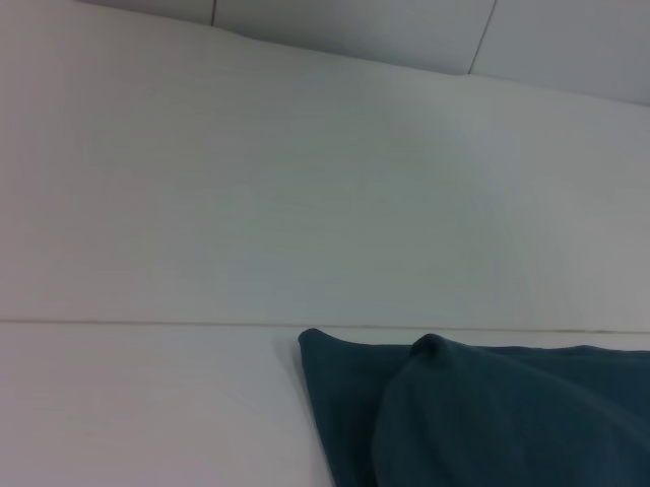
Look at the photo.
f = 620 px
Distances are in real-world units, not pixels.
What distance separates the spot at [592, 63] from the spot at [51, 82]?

0.801 metres.

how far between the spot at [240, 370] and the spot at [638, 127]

0.825 metres.

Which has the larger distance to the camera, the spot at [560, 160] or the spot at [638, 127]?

The spot at [638, 127].

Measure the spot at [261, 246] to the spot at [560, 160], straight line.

0.436 metres.

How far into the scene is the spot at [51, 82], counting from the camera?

0.555 metres.

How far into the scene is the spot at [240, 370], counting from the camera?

0.316 metres.

